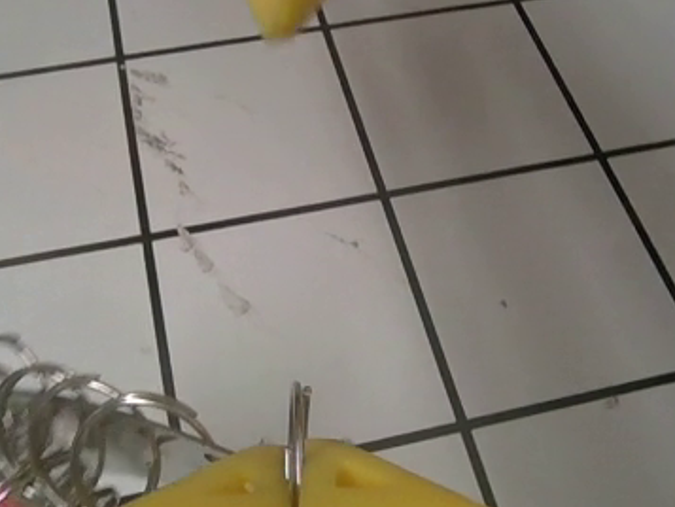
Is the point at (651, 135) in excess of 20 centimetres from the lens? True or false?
True

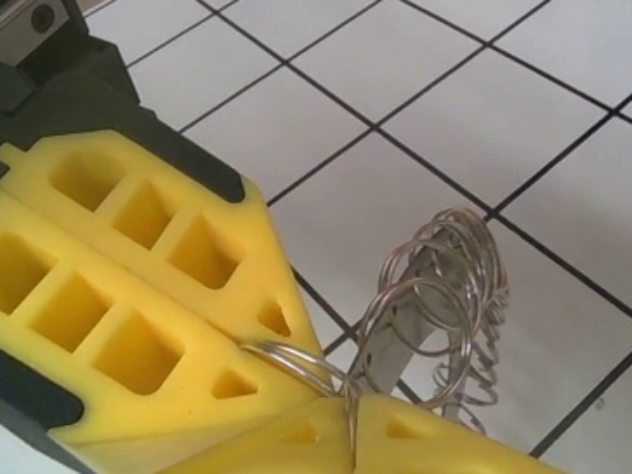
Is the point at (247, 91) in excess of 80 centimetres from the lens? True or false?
False

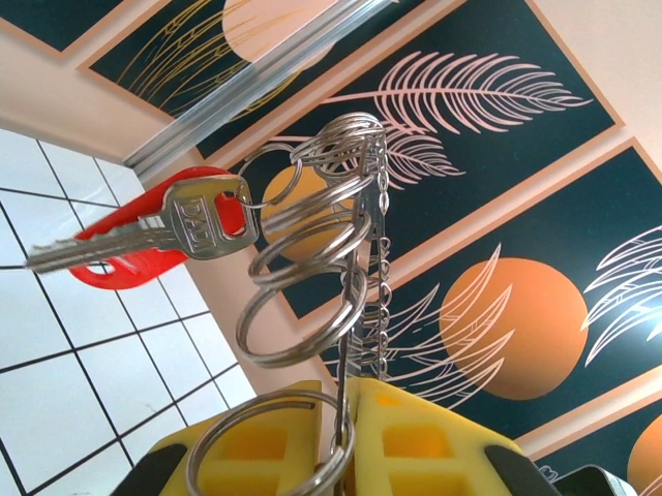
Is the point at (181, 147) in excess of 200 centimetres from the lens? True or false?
False

